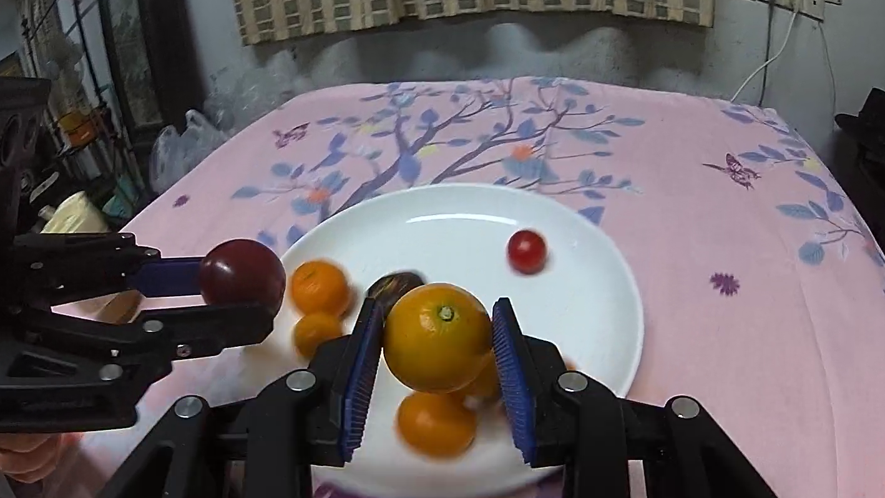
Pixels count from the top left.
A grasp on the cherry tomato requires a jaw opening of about 3.0 centimetres.
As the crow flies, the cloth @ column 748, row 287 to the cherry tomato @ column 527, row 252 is 18.5 centimetres.
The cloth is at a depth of 22.2 centimetres.
